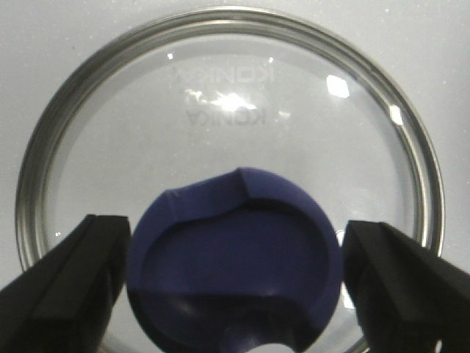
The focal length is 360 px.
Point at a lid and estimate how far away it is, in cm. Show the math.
Location: (203, 93)
Edge pixels: (31, 140), (421, 125)
Size in pixels = √((421 − 31)² + (140 − 125)²) = 390 px
Real size ≈ 16.9 cm
Distance = focal length × real size / size in pixels = 360 × 16.9 / 390 = 15.6 cm
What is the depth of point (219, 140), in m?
0.16
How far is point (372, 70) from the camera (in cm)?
15.4
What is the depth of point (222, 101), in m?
0.16
